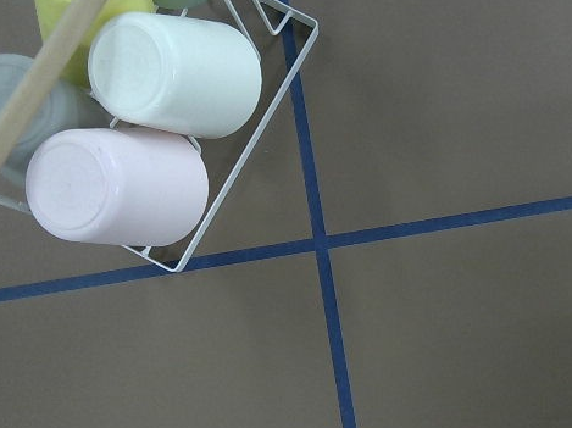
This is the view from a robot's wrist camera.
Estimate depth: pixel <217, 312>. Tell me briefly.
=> About 17.1 inches from the camera.
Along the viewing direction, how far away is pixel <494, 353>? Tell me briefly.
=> The depth is 16.1 inches.
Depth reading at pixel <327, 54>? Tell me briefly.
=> It's roughly 18.0 inches from the lens.
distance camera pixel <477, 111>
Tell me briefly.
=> Depth: 17.3 inches.
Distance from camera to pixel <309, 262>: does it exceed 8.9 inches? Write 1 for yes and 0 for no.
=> 1
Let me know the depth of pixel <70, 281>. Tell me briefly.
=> Depth: 17.7 inches.
